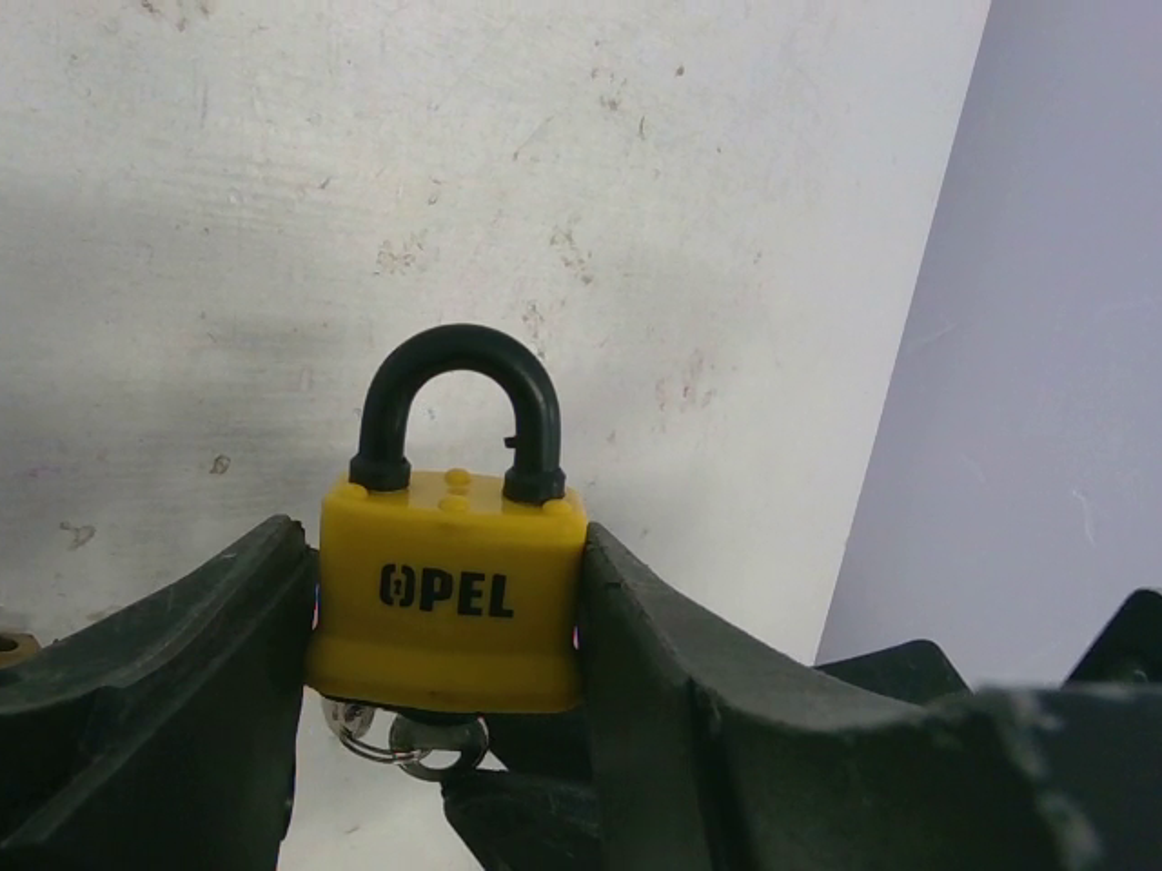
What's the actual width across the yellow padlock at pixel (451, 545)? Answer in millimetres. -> approximately 43 millimetres
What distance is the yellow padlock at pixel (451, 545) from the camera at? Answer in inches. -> approximately 5 inches
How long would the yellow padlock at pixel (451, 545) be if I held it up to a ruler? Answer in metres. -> approximately 0.06 metres
